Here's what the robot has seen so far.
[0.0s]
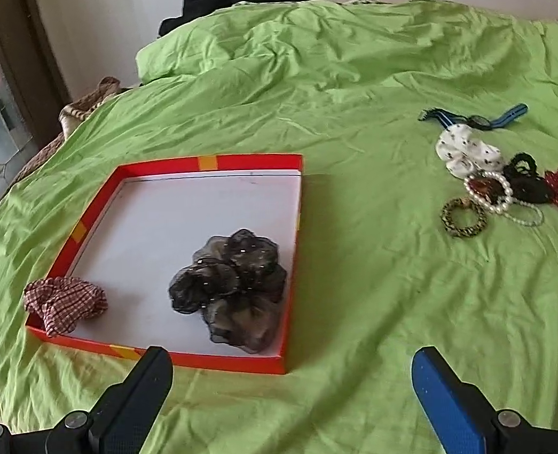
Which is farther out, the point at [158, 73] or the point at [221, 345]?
the point at [158, 73]
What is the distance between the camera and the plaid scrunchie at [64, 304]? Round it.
10 in
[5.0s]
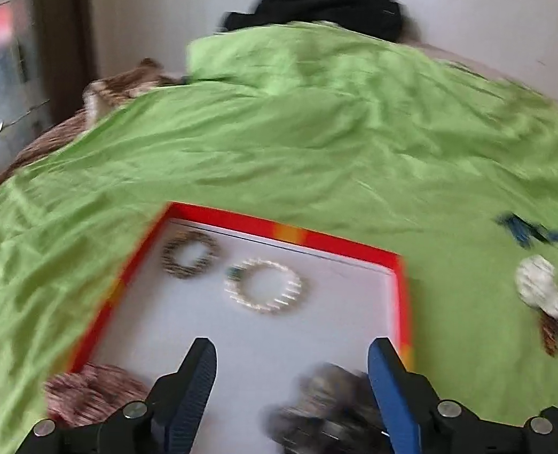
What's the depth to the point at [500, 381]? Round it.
10 in
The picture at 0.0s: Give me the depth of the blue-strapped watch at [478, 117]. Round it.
19 in
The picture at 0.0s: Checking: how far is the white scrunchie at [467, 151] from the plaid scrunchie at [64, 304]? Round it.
18 in
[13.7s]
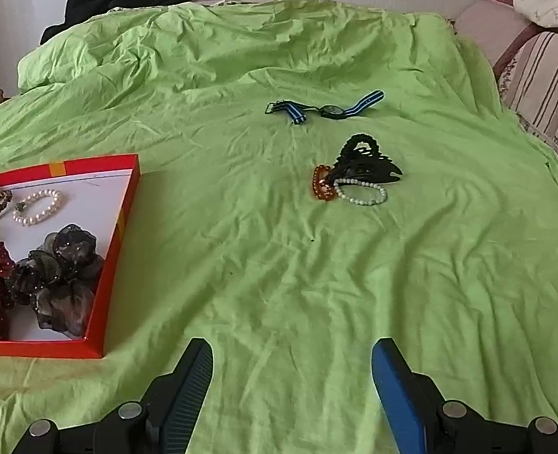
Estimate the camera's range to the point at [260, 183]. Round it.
15 in
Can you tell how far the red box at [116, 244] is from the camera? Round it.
11 in
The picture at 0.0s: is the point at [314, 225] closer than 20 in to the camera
yes
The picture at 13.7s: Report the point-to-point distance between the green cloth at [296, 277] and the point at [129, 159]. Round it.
10 in
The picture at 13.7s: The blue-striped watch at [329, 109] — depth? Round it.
22 in
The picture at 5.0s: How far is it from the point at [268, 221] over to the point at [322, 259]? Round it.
3 in
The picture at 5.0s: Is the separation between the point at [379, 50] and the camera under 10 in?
no
